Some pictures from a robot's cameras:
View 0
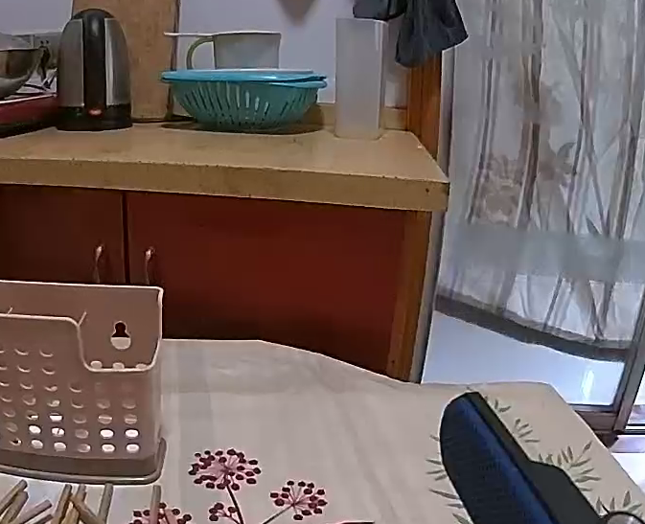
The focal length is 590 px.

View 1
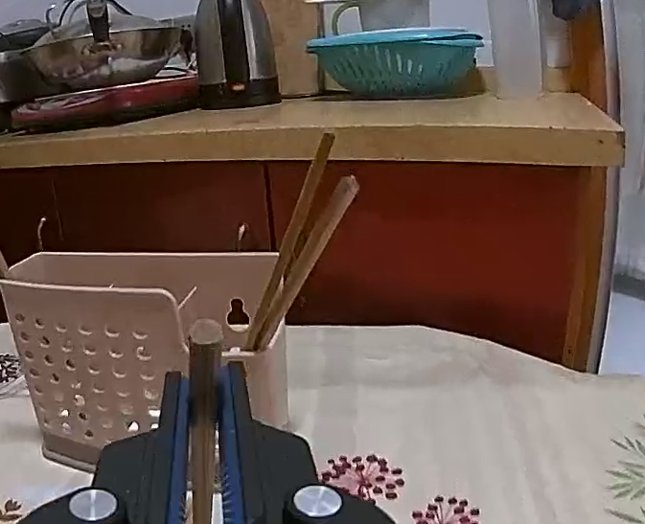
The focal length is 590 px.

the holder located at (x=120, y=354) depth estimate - 339 millimeters
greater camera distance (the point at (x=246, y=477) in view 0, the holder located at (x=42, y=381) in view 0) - the point at (x=246, y=477) in view 0
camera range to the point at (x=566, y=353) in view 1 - 646 millimeters
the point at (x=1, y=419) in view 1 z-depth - 434 millimeters
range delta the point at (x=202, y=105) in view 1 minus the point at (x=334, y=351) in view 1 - 470 millimeters
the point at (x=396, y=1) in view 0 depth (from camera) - 1056 millimeters
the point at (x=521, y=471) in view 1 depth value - 367 millimeters
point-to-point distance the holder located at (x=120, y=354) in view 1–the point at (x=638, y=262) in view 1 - 1291 millimeters
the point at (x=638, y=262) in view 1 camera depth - 1272 millimeters
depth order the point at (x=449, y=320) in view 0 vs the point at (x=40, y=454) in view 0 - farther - the point at (x=449, y=320) in view 0
